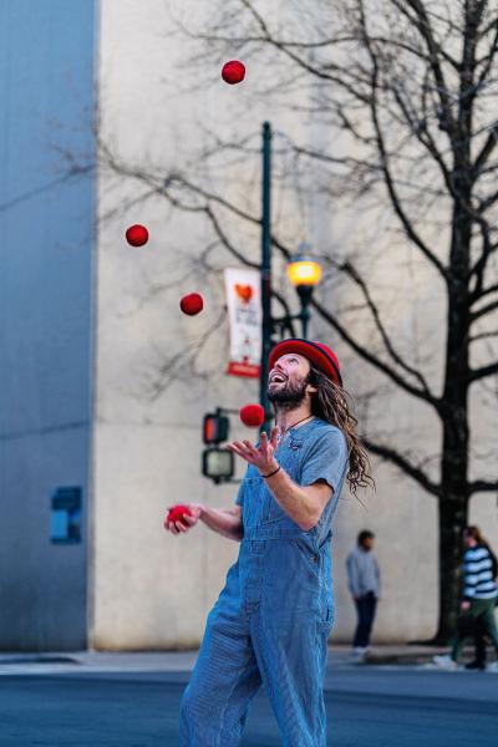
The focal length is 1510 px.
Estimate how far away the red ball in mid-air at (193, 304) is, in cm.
656.2
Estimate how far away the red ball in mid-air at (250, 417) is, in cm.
459.0
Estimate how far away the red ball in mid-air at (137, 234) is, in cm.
685.5
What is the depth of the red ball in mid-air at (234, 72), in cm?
790.6
